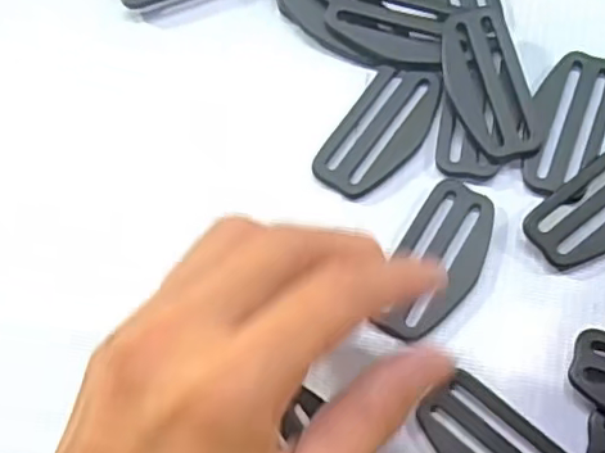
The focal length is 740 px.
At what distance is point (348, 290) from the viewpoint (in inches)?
7.07

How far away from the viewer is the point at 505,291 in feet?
0.808

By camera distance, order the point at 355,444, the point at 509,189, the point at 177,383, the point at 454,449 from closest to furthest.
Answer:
the point at 177,383 < the point at 355,444 < the point at 454,449 < the point at 509,189

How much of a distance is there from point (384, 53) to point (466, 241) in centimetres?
7.9

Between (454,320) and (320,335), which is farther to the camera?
(454,320)

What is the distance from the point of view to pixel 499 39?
27.4 cm

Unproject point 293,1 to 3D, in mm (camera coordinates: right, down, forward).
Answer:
(-3, -86, 293)

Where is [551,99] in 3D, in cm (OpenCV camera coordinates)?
(9.2, -4.7, 26.9)

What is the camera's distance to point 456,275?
25.0cm

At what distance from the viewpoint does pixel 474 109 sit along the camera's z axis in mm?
264

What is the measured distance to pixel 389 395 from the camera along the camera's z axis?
0.614 ft

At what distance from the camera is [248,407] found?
6.31 inches

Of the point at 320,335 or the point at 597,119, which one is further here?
the point at 597,119

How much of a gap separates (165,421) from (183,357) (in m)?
0.014

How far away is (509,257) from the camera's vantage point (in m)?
0.251

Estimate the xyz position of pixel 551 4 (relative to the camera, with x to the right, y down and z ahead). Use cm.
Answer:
(9.7, -8.7, 28.8)

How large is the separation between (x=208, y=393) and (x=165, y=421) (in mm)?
11

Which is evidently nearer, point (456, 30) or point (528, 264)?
point (528, 264)

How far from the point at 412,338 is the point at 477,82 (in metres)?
0.097

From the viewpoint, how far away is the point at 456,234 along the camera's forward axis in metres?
0.255

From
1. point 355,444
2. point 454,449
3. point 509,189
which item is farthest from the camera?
point 509,189

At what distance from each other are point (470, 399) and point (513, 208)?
7.0 centimetres
